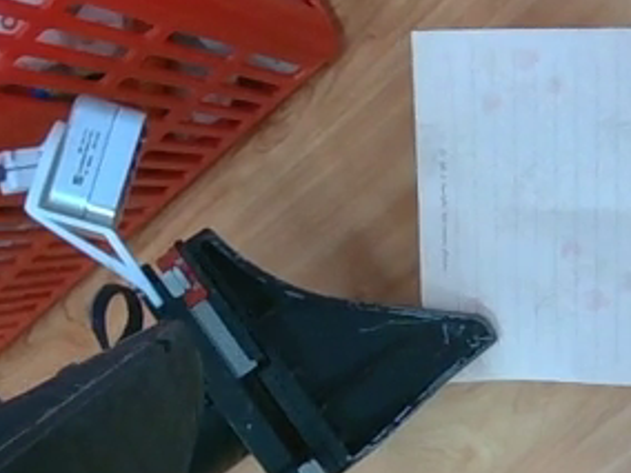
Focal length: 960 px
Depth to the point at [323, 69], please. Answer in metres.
0.471 m.
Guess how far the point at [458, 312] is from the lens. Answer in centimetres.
37.8 cm.
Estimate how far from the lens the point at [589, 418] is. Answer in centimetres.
37.6 cm.
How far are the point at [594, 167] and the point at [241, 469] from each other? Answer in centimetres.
24.3 cm.
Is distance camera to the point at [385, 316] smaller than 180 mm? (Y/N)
N.
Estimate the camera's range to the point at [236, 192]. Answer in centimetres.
50.3 cm.
